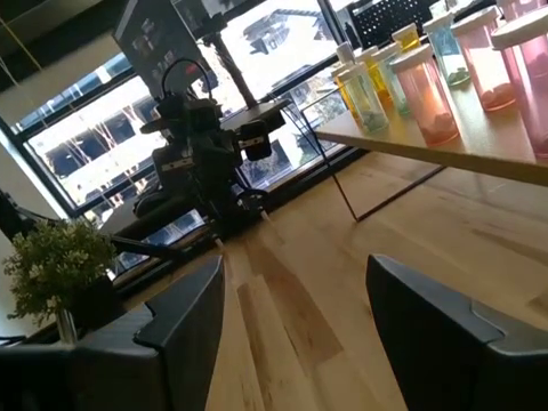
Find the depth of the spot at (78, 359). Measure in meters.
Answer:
approximately 0.034 meters
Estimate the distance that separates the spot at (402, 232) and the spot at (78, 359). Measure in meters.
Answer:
approximately 0.463 meters
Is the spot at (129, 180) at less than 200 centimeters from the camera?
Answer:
no
